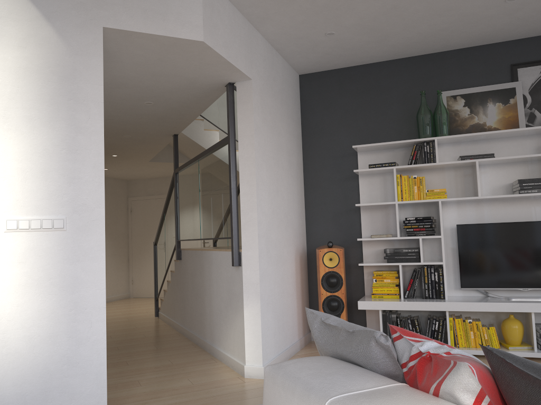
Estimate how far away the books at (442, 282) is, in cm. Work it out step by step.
Endpoints: (439, 266), (442, 299)
Actual size ≈ 32.3 cm
Size in the image = √((442 − 439)² + (299 − 266)²) = 33 px
Focal length ≈ 470 px
Distance = focal length × actual size ÷ size in the image = 470 × 32.3 ÷ 33 = 460.0 cm
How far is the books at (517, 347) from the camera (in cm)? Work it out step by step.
Endpoints: (499, 343), (532, 348)
Actual size ≈ 30.3 cm
Size in the image = √((532 − 499)² + (348 − 343)²) = 33 px
Distance = focal length × actual size ÷ size in the image = 470 × 30.3 ÷ 33 = 431.5 cm
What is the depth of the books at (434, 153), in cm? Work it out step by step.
Endpoints: (434, 140), (435, 162)
Actual size ≈ 22.2 cm
Size in the image = √((435 − 434)² + (162 − 140)²) = 22 px
Distance = focal length × actual size ÷ size in the image = 470 × 22.2 ÷ 22 = 474.3 cm
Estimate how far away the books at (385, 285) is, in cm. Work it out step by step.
Endpoints: (372, 285), (399, 285)
Actual size ≈ 27.0 cm
Size in the image = 399 − 372 = 27 px
Distance = focal length × actual size ÷ size in the image = 470 × 27.0 ÷ 27 = 470.0 cm
